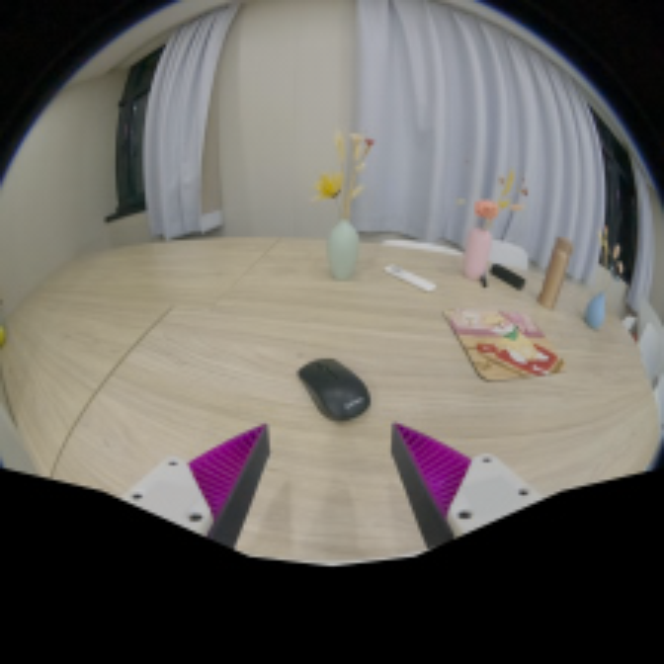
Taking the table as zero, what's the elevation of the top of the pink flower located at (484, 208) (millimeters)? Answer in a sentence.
Measured up from the table, the highest point of the pink flower located at (484, 208) is at 229 mm.
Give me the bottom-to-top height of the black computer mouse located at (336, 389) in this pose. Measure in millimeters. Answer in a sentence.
As it sits, the black computer mouse located at (336, 389) is 32 mm tall.
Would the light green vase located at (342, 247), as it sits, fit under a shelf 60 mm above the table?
No.
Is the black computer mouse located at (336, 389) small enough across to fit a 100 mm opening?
Yes.
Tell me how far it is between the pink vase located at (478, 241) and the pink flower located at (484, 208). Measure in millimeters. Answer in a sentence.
Measured in 3D, the distance from the pink vase located at (478, 241) to the pink flower located at (484, 208) is 100 mm.
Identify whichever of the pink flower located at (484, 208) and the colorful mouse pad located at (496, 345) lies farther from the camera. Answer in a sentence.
Comparing the colorful mouse pad located at (496, 345) and the pink flower located at (484, 208), the more distant object is the pink flower.
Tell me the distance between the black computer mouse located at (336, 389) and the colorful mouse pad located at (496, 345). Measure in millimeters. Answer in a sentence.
The segment joining the black computer mouse located at (336, 389) and the colorful mouse pad located at (496, 345) has a length of 324 mm.
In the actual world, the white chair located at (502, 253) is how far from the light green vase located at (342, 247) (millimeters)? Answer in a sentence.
The real-world distance between the white chair located at (502, 253) and the light green vase located at (342, 247) is approximately 1060 mm.
